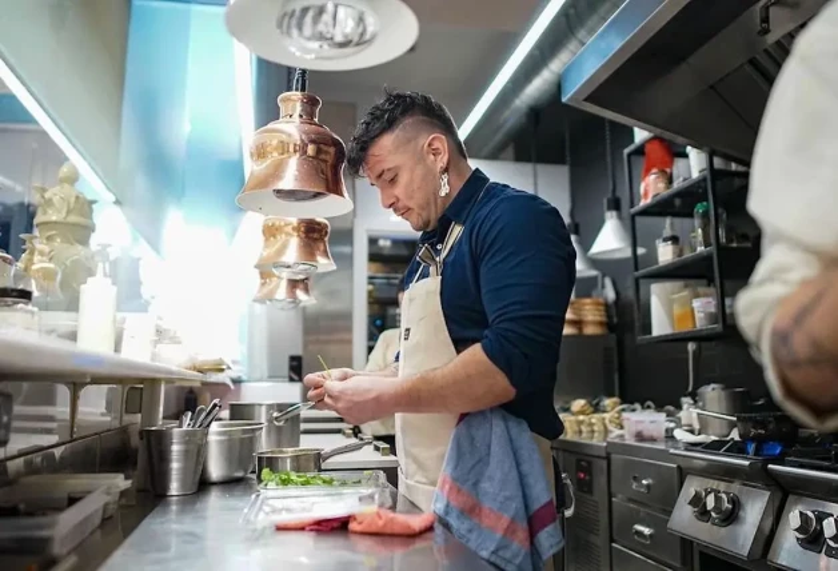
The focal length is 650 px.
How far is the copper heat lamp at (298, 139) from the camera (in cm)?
155.5
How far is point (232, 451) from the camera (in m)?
1.670
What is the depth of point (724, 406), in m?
2.553
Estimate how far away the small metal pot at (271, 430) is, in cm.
208.8
